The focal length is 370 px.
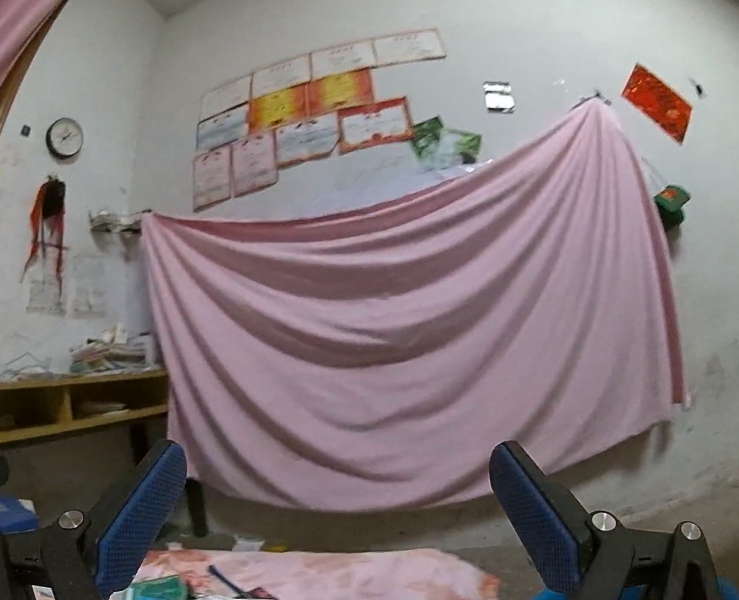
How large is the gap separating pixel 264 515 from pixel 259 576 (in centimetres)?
99.3

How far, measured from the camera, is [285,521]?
1.08 meters

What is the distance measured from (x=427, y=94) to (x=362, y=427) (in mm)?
1150

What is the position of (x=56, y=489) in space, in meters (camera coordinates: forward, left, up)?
(0.775, 1.075, -0.633)

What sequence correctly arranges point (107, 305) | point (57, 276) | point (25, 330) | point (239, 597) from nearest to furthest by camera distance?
1. point (239, 597)
2. point (25, 330)
3. point (57, 276)
4. point (107, 305)

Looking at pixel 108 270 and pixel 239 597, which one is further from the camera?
pixel 108 270

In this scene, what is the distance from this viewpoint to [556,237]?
0.98 metres

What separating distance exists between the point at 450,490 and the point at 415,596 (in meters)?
0.75

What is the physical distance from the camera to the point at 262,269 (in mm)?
1132

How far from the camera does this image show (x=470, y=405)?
0.96m

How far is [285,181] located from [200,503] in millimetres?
1260

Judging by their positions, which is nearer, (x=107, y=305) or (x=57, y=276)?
(x=57, y=276)

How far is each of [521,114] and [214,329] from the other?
1.29 meters

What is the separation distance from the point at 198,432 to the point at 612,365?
1307 mm

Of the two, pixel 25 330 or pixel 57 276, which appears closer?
pixel 25 330

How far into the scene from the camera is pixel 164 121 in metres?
1.42

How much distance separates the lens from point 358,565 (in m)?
0.29

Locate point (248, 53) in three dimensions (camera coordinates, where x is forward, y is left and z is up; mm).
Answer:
(1367, 530, 1193)

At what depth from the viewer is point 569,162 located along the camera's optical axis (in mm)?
994

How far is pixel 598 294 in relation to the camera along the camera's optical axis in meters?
0.91

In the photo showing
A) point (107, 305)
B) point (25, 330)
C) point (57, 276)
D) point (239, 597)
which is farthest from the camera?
point (107, 305)

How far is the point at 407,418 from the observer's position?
99.0 cm

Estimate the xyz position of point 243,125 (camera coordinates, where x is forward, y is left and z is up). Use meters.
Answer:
(1.308, 0.494, 0.730)
